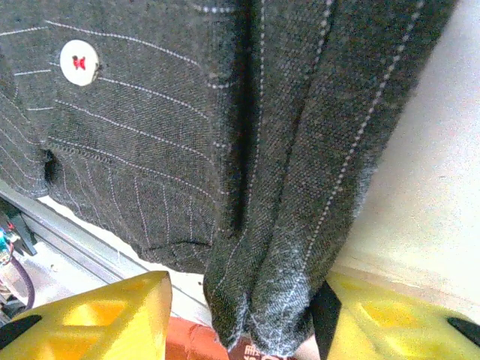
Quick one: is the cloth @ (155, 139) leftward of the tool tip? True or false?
True.
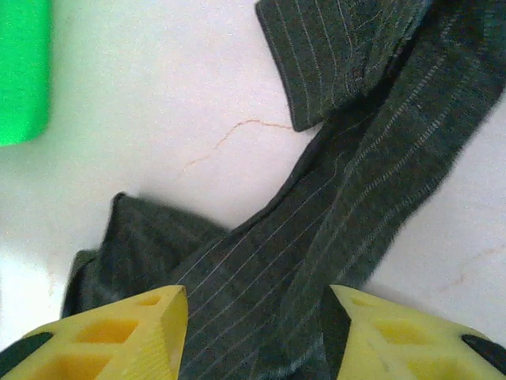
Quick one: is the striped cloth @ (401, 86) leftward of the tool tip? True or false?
False.
